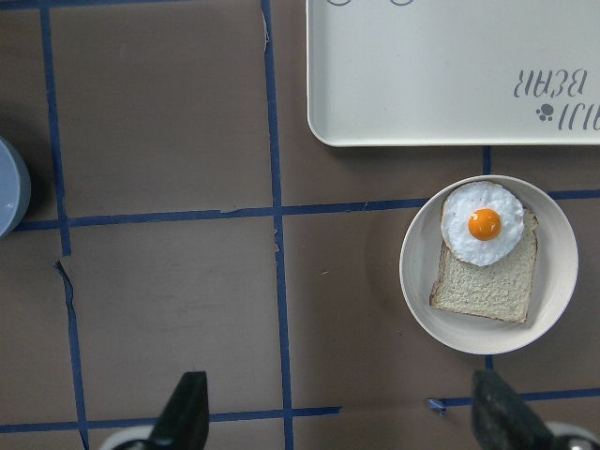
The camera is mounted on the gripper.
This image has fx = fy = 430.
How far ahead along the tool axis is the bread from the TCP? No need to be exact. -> 323 mm.
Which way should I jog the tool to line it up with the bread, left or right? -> Right.
